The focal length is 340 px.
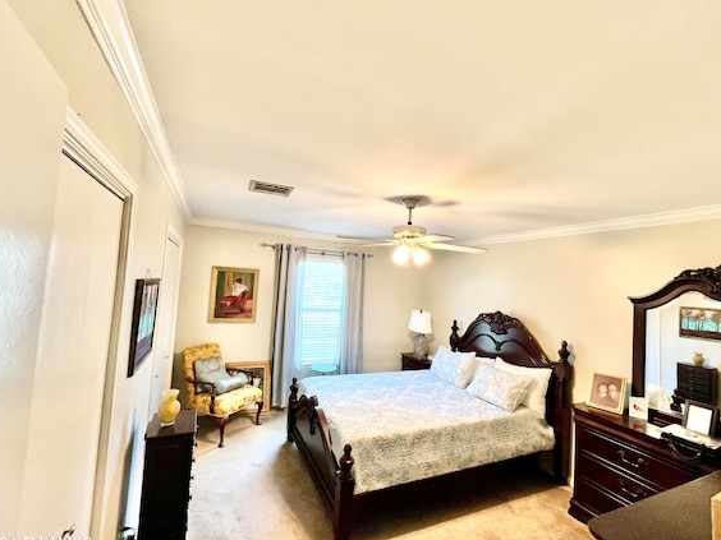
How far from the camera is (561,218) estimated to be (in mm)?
3066

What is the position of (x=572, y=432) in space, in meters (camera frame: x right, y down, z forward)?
(2.01, 1.54, 3.16)

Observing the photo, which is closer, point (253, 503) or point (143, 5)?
point (143, 5)

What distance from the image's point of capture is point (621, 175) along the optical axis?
6.29ft

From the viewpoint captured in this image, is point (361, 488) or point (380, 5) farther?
point (361, 488)

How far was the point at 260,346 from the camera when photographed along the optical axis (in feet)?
15.3

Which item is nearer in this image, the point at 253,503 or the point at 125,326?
the point at 125,326

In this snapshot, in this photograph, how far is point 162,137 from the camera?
6.01ft

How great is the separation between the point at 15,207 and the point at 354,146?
1.46m

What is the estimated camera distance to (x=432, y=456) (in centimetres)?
262

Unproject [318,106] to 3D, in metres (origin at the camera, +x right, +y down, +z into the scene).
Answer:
(-0.17, -0.69, 1.43)

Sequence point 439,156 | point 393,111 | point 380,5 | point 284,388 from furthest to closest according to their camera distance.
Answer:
point 284,388 → point 439,156 → point 393,111 → point 380,5

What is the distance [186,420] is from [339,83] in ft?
7.39

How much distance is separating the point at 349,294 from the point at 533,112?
3979 mm

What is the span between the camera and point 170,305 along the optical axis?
350cm

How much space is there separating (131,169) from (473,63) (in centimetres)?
145

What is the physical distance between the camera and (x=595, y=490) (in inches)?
103

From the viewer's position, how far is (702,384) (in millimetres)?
2351

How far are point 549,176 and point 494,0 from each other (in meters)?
1.41

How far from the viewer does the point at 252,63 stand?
119cm

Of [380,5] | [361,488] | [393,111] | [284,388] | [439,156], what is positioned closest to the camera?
[380,5]

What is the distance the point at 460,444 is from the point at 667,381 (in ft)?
5.51

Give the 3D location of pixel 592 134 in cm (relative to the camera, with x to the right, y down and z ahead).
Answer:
(105, -61, 148)
